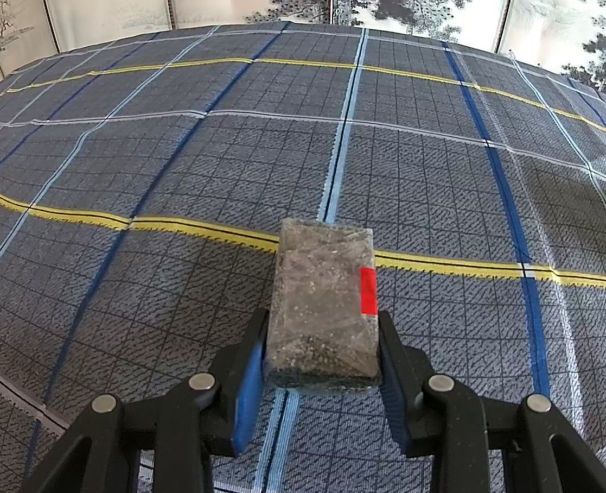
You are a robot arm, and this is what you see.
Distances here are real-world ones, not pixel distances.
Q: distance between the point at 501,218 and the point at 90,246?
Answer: 22.7 centimeters.
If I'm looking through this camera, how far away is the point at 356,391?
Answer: 10.0 centimeters.
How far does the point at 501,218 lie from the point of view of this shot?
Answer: 16.2 centimeters.
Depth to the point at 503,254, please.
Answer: 14.8 centimeters.
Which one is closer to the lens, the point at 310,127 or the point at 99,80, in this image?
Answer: The point at 310,127.
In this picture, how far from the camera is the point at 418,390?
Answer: 7.5 centimeters.
